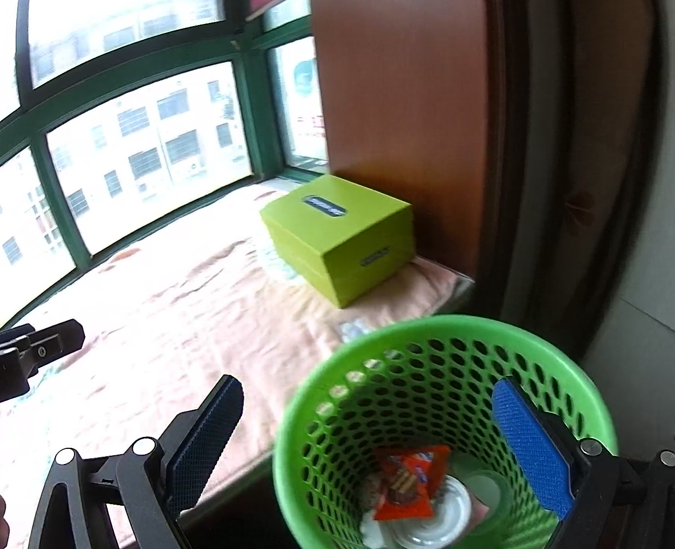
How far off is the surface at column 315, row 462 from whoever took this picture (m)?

0.253m

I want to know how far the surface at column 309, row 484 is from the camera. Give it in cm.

21.6cm

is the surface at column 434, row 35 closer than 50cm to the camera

yes

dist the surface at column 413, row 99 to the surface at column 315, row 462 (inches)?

16.2in

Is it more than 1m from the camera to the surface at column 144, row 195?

no

